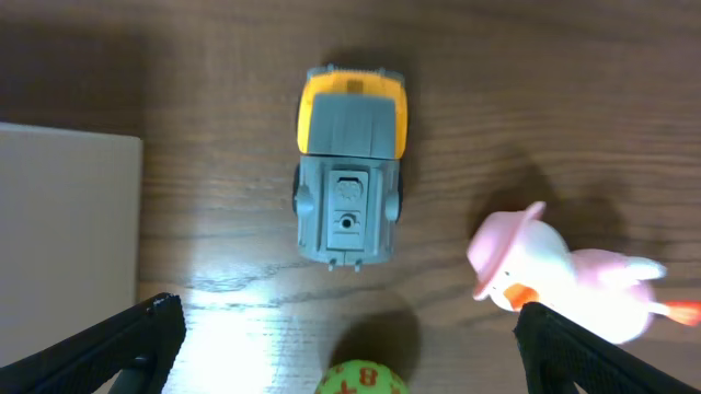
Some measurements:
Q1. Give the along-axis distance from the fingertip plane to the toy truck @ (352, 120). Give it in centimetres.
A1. About 9.0 centimeters

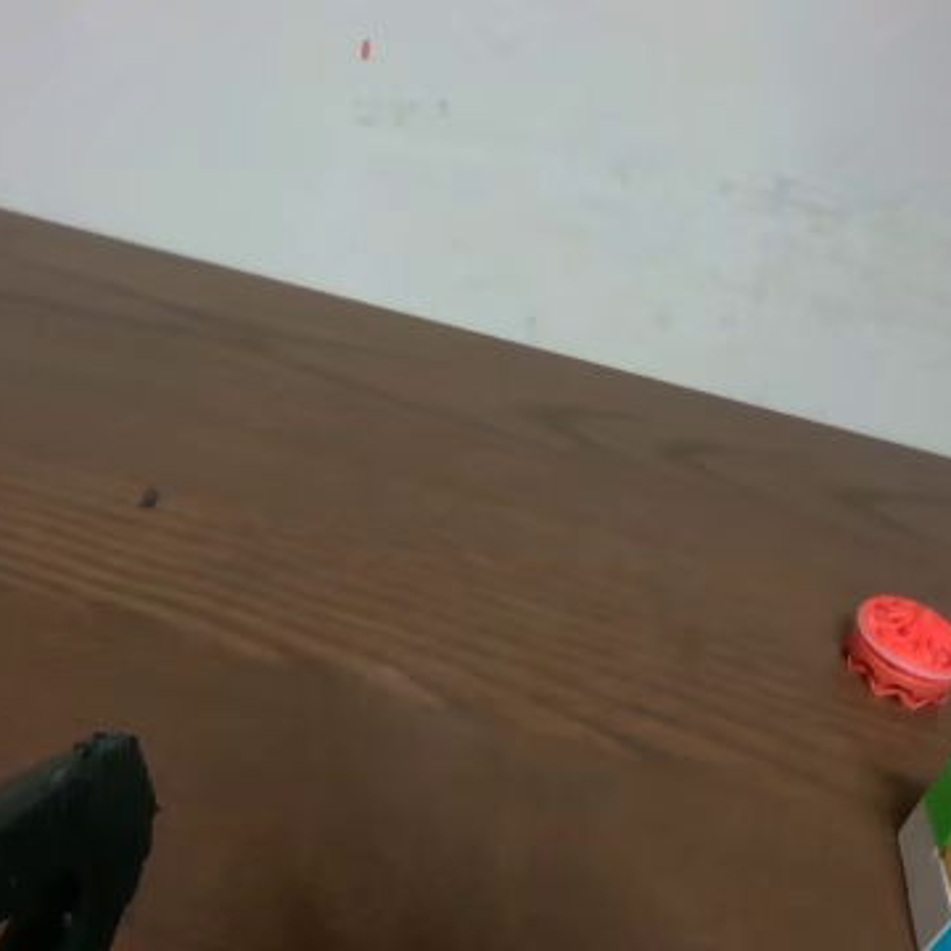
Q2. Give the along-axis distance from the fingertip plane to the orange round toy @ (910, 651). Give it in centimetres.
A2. About 23.4 centimeters

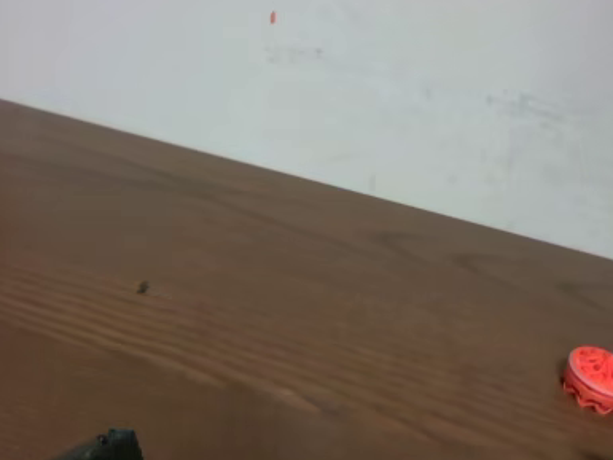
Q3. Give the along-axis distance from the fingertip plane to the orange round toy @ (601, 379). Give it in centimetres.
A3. About 23.5 centimeters

